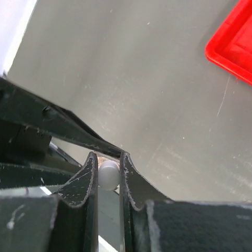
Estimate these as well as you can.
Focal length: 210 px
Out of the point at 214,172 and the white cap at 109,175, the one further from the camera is the point at 214,172.
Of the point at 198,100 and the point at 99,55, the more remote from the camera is the point at 99,55.
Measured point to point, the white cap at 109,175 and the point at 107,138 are 369mm apart.
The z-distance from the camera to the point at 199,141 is 431mm.
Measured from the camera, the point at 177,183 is 443mm away.
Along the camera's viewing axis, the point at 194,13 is 439mm out.
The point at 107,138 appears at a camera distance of 501mm.
